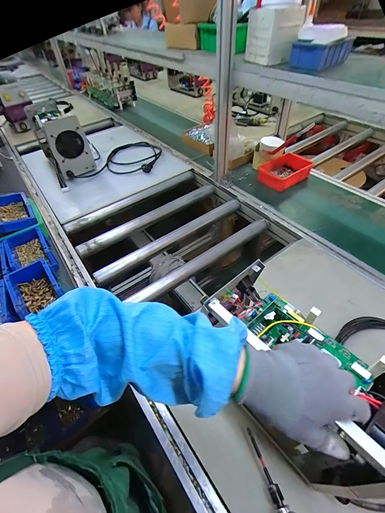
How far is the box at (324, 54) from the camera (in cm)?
62.9
